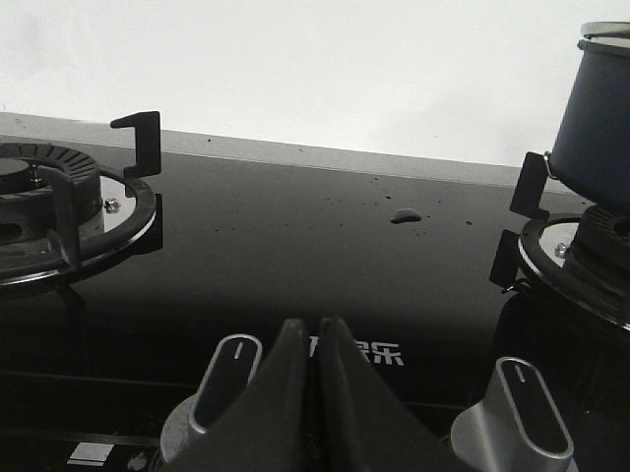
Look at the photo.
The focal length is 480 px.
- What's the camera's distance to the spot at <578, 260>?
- Estimated at 32.5 centimetres.
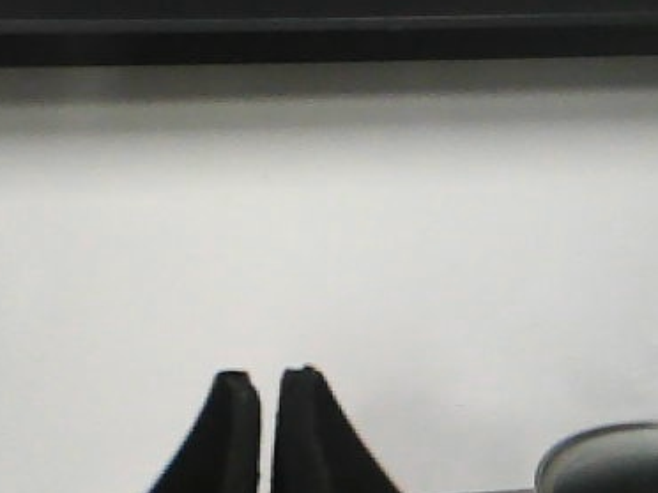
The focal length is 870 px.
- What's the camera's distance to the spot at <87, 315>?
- Estimated at 52.3 centimetres.
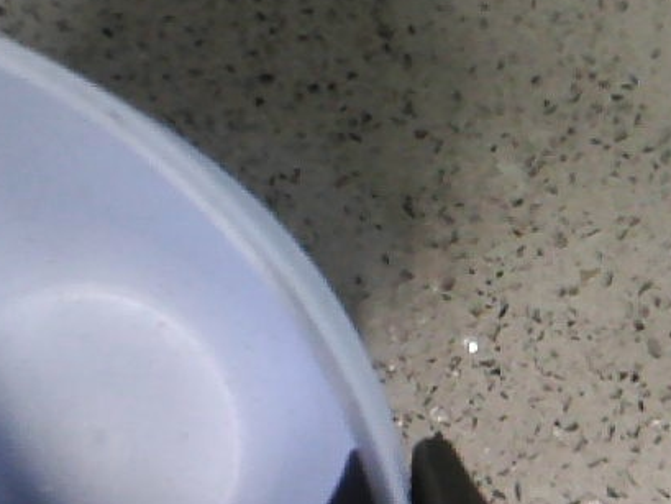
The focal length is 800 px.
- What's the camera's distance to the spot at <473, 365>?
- Estimated at 16.6 centimetres.
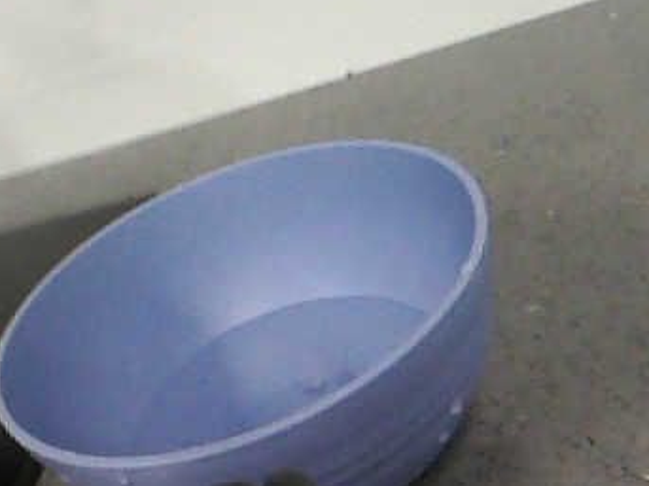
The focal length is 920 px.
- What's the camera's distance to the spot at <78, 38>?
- Estimated at 56.9 centimetres.
